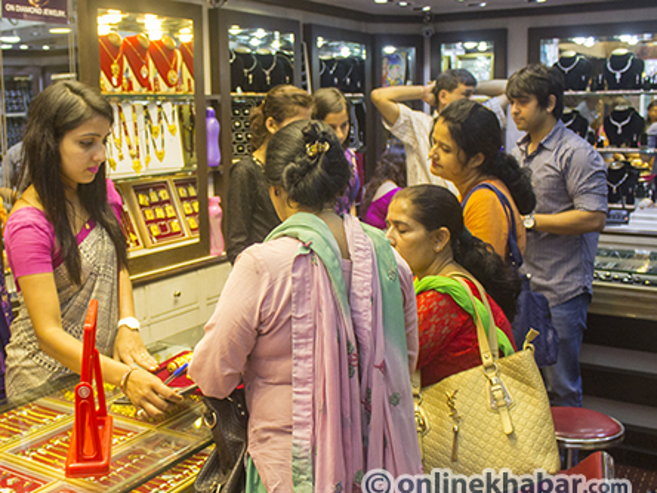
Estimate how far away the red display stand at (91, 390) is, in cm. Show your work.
Opposite edges: (96, 299), (74, 477)
Actual size ≈ 37.7 cm
Size in pixels = √((96 − 74)² + (477 − 299)²) = 179 px
Focal length ≈ 710 px
Distance from the camera = focal length × actual size / size in pixels = 710 × 37.7 / 179 = 149.5 cm
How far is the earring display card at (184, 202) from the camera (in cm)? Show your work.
Opposite edges: (183, 177), (191, 234)
Actual size ≈ 36.2 cm
Size in pixels = √((191 − 183)² + (234 − 177)²) = 58 px
Distance from the camera = focal length × actual size / size in pixels = 710 × 36.2 / 58 = 443.1 cm
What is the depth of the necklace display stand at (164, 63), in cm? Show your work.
Opposite edges: (162, 36), (169, 91)
Actual size ≈ 33.0 cm
Size in pixels = √((169 − 162)² + (91 − 36)²) = 55 px
Distance from the camera = focal length × actual size / size in pixels = 710 × 33.0 / 55 = 426.0 cm
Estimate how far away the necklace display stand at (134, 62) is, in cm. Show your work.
Opposite edges: (135, 35), (137, 91)
Actual size ≈ 32.2 cm
Size in pixels = √((137 − 135)² + (91 − 35)²) = 56 px
Distance from the camera = focal length × actual size / size in pixels = 710 × 32.2 / 56 = 408.3 cm
